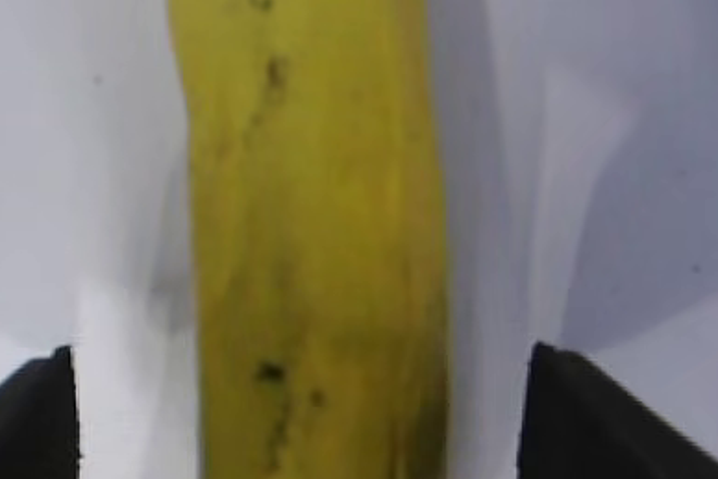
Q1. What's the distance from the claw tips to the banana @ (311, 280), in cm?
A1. approx. 2.4 cm

